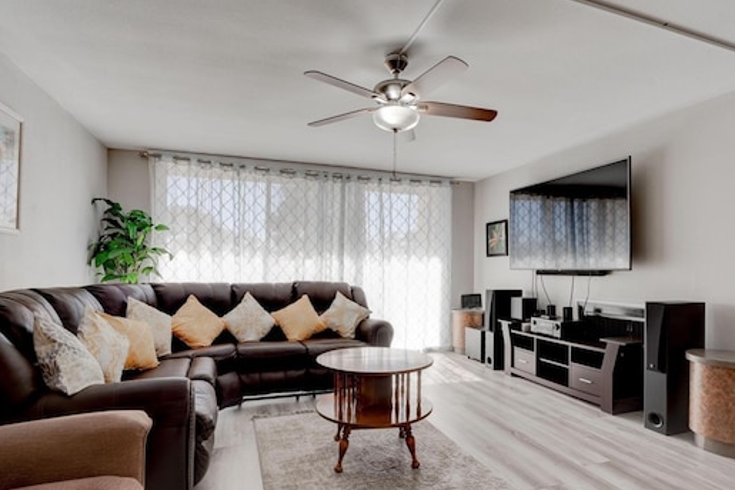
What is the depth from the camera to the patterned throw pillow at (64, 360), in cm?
176.6
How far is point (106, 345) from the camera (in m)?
2.199
